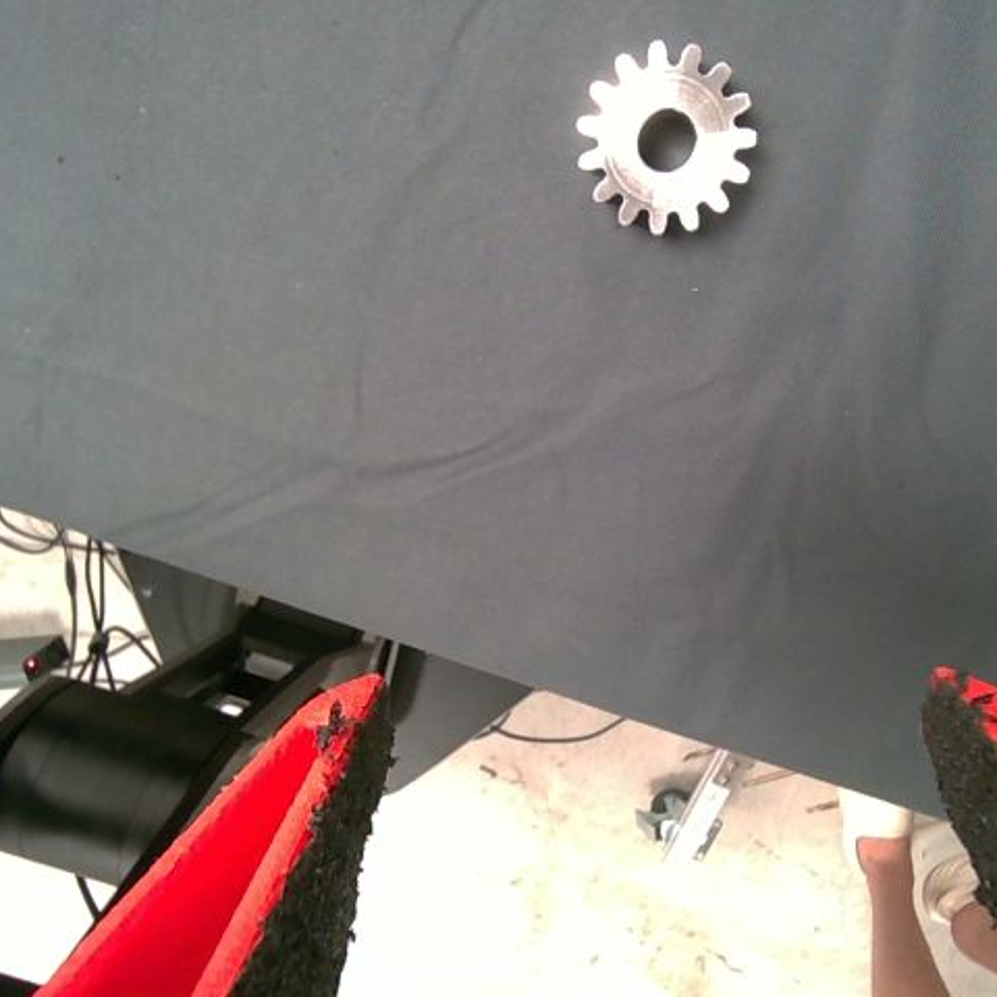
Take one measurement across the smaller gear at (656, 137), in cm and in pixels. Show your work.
Physical size ≈ 4.9 cm
Edge pixels: (593, 137), (755, 137)
Size in pixels = 755 - 593 = 162 px
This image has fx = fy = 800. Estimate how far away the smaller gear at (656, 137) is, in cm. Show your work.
Distance from the camera = focal length · physical size / size in pixels = 800 · 4.9 / 162 = 24.2 cm
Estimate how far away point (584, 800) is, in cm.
149.5
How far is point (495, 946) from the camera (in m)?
1.614
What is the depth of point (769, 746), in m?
0.322
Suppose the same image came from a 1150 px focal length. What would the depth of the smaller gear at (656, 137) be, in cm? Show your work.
Distance from the camera = focal length · physical size / size in pixels = 1150 · 4.9 / 162 = 34.8 cm
